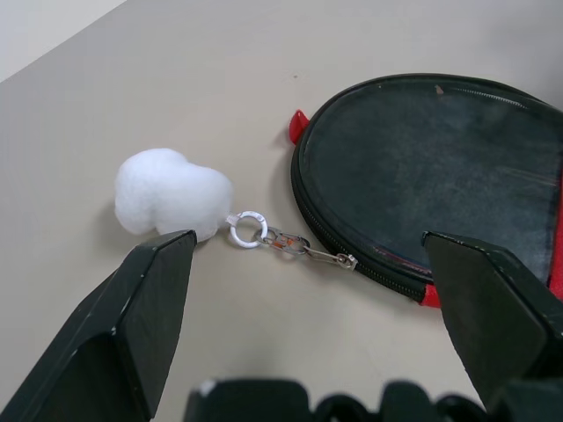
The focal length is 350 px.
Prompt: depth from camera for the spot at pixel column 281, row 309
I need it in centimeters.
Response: 17.5

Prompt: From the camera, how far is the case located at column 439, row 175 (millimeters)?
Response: 210

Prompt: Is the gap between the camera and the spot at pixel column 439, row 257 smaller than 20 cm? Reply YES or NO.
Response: YES.

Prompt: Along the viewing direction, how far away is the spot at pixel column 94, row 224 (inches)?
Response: 8.0

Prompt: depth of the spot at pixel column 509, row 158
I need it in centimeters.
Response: 21.5

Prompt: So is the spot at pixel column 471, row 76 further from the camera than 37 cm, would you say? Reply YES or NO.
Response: NO.

